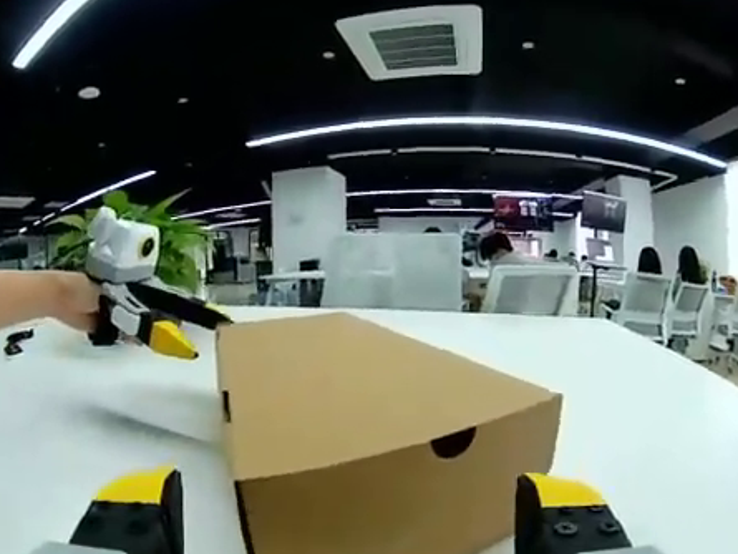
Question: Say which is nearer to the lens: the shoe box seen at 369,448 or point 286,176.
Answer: The shoe box seen at 369,448.

